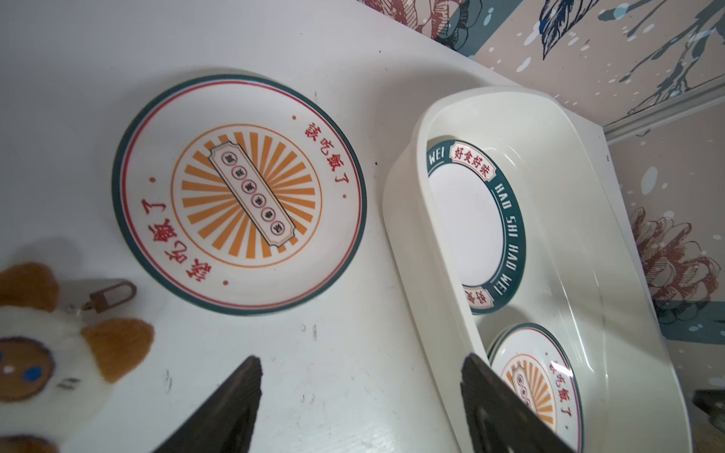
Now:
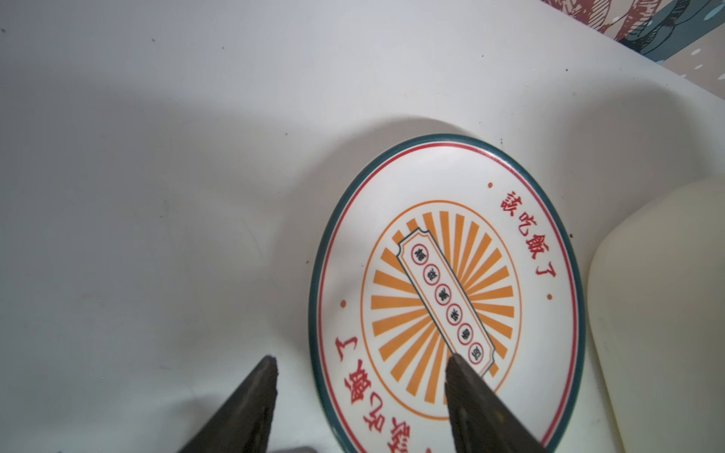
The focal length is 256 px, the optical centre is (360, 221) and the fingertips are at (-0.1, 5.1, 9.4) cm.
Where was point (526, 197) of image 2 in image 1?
[324, 128]
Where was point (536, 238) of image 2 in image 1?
[334, 156]
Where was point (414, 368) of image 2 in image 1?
[220, 232]
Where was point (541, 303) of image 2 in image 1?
[338, 200]
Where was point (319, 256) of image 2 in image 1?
[124, 140]
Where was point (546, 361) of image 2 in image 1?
[339, 237]
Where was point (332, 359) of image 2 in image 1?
[137, 211]
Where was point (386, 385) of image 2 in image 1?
[191, 238]
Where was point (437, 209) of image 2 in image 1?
[248, 130]
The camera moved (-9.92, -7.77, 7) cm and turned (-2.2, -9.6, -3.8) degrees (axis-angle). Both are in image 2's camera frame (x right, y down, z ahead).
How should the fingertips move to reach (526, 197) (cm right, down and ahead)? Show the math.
Match in image 1: (324, 128)
Lens distortion: small
Corrected for the turn = (324, 128) rotated by (2.2, 9.6, 3.8) degrees = (373, 117)
Disparity in x = 373 - 526 = -153 px
Pixels from centre = 373 - 360 = 13 px
Depth = (focal length × move right - pixels from centre × move ahead) / disparity = (256 × (-9.92) - 13 × 7) / (-153) = (-2539.52 - 91) / (-153) = -2630.52 / (-153) = 17.2 cm
Right of the camera = (x - centre x) × depth / focal length = (526 - 360) × 17.2 / 256 = 11.2 cm
Down from the camera = (y - centre y) × depth / focal length = (197 - 221) × 17.2 / 256 = -1.6 cm
Offset = (right, down, depth) - fingertips = (11.2, -1.6, 17.2) - (-0.1, 5.1, 9.4) = (11.3, -6.7, 7.8) cm
If I closed now, would that point be between the fingertips? no
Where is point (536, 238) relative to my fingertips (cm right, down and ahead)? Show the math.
Match in image 1: (334, 156)
Lens distortion: small
Corrected for the turn = (334, 156) rotated by (2.2, 9.6, 3.8) degrees = (382, 145)
Disparity in x = 382 - 536 = -154 px
Pixels from centre = 382 - 360 = 22 px
Depth = (focal length × move right - pixels from centre × move ahead) / disparity = (256 × (-9.92) - 22 × 7) / (-154) = (-2539.52 - 154) / (-154) = -2693.52 / (-154) = 17.5 cm
Right of the camera = (x - centre x) × depth / focal length = (536 - 360) × 17.5 / 256 = 12.0 cm
Down from the camera = (y - centre y) × depth / focal length = (238 - 221) × 17.5 / 256 = 1.2 cm
Offset = (right, down, depth) - fingertips = (12.0, 1.2, 17.5) - (-0.1, 5.1, 9.4) = (12.1, -3.9, 8.1) cm
If I closed now, would that point be between the fingertips? no
